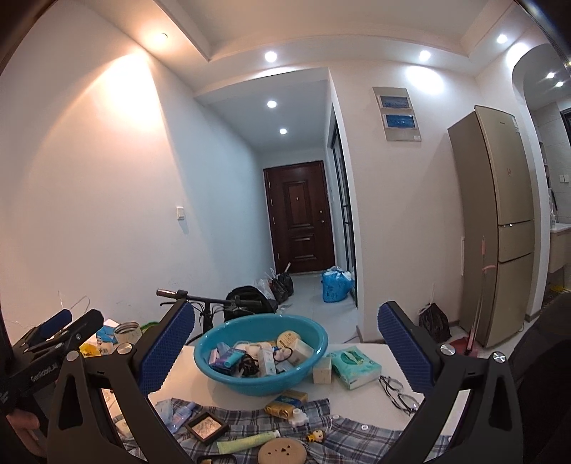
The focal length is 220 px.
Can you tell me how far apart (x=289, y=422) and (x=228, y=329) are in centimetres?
36.8

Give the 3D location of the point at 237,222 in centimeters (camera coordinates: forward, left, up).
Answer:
(264.7, 56.9, 19.9)

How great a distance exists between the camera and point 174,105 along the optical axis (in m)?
1.35

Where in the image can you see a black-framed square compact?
[206, 425]

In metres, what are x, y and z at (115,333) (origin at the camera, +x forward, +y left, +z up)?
(0.406, 0.442, -0.249)

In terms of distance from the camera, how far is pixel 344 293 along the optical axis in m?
2.77

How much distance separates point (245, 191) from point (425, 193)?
92.03 inches

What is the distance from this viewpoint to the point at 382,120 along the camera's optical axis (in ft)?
4.63

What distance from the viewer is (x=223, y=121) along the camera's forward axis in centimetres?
237.7

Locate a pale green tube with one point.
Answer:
(248, 443)

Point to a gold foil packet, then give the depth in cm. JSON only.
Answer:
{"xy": [285, 399], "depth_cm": 36.5}

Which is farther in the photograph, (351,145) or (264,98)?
(264,98)

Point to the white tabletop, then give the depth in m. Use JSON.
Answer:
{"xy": [361, 395], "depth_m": 0.373}

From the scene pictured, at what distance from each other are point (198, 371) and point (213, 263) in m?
1.47

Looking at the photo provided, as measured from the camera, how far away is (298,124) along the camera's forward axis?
286.3cm

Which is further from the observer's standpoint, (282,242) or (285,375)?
(282,242)

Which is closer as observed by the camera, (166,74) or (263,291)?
(166,74)

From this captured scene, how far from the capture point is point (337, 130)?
2379 mm

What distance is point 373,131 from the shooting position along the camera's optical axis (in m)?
1.44

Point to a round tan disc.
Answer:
(282, 453)

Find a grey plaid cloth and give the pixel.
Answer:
(339, 433)

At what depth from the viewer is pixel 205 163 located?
1.90 meters

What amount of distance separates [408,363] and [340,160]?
2.84 m
